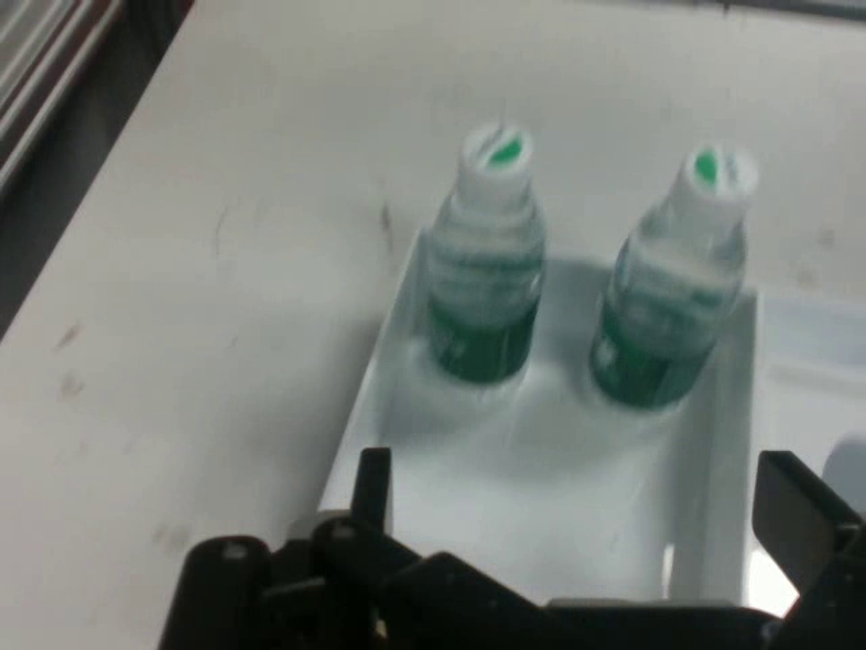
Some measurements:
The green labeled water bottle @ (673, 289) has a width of 0.057 metres.
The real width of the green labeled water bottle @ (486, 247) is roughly 0.055 metres.
